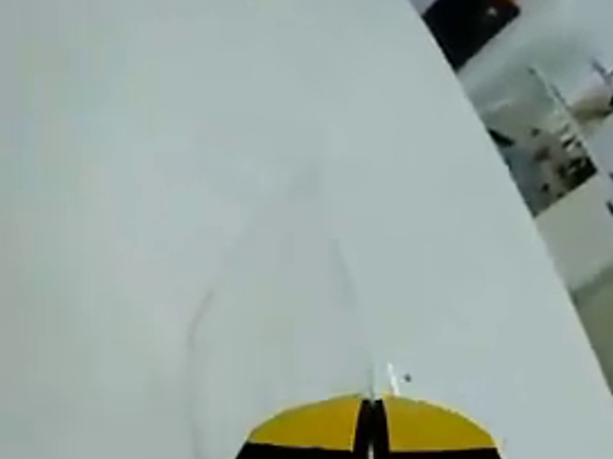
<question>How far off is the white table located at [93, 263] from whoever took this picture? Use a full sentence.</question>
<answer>In this image, the depth of the white table located at [93, 263] is roughly 377 mm.</answer>
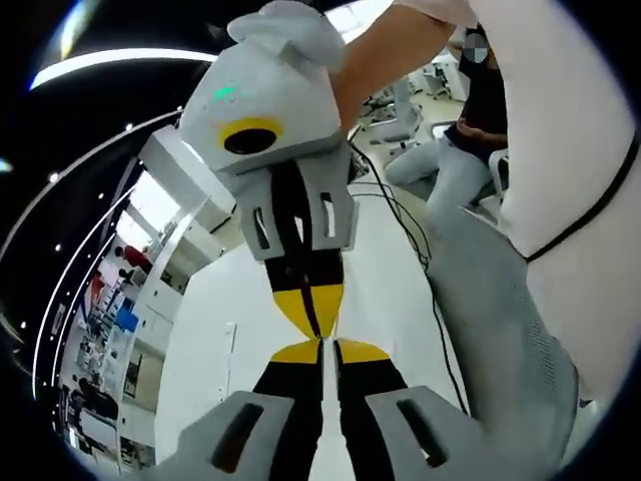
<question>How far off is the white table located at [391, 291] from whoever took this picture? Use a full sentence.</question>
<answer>In this image, the depth of the white table located at [391, 291] is roughly 421 mm.</answer>
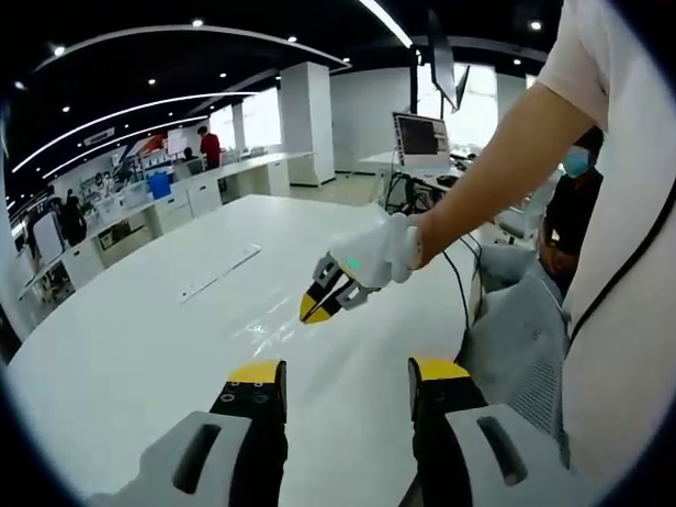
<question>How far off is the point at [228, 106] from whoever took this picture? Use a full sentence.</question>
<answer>In this image, the depth of the point at [228, 106] is roughly 5040 mm.</answer>
